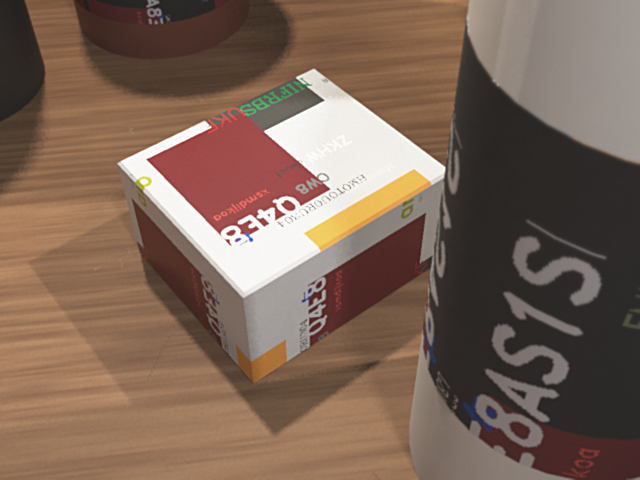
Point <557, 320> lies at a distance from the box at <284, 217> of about 9.2 cm.
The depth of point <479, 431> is 15.5 cm.
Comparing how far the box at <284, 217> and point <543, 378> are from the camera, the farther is the box at <284, 217>.
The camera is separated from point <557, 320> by 12.2 cm.
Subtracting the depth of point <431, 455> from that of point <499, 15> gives -7.7 cm.
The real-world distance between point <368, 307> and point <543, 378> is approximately 9.7 cm.
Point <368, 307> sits 22.7 cm from the camera.
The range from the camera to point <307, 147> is 21.8 cm.
